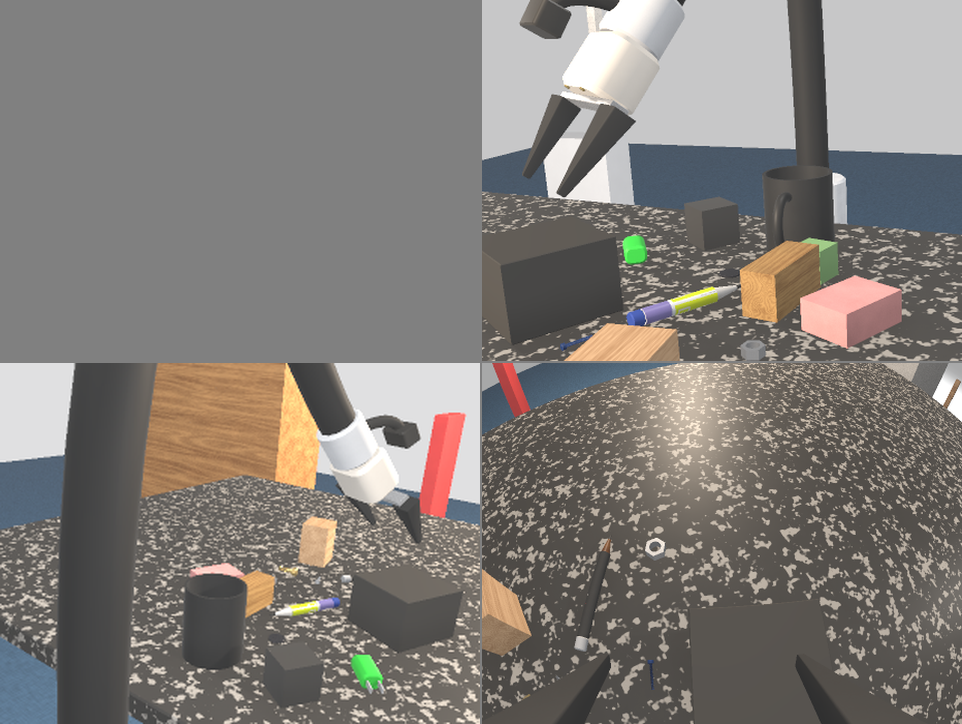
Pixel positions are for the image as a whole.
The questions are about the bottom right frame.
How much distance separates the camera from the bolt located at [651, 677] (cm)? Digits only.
20.4
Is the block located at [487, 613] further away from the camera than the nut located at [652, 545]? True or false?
false
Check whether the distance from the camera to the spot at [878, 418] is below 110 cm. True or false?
true
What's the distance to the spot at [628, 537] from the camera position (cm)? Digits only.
28.2
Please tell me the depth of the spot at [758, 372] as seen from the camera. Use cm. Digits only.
54.1
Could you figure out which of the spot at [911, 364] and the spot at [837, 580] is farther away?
spot at [911, 364]
